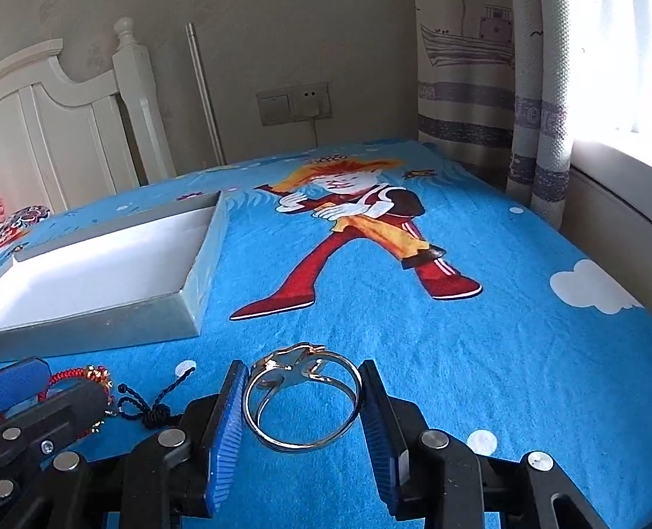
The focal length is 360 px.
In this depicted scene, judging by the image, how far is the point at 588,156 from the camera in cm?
24.8

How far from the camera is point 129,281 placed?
260 mm

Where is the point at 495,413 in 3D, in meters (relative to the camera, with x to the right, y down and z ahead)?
(0.071, 0.060, 0.127)

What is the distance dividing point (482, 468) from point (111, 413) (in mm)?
169

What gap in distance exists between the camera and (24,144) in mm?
824

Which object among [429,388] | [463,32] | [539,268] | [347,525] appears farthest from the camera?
[463,32]

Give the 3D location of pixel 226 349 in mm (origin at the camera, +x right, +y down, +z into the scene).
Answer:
(-53, 46, 184)

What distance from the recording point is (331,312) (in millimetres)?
200

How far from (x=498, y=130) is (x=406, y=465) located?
509 millimetres

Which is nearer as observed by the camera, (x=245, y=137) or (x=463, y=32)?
(x=463, y=32)

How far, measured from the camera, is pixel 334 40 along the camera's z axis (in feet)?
2.320

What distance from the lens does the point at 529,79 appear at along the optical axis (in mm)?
263

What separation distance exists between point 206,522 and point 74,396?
0.222ft

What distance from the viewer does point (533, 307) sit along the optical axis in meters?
0.178

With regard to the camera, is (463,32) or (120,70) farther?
(120,70)

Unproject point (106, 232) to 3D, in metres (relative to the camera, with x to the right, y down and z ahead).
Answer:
(-0.228, -0.037, 0.322)

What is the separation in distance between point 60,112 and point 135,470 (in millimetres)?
1144

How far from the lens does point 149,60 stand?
2.423 feet

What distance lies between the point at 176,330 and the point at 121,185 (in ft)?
2.941

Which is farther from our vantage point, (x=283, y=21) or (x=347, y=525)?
(x=283, y=21)

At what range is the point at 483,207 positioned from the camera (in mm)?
297

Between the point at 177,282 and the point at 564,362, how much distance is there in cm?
25.2

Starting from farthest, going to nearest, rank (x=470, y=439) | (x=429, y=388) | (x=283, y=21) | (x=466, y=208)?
(x=283, y=21) → (x=466, y=208) → (x=429, y=388) → (x=470, y=439)
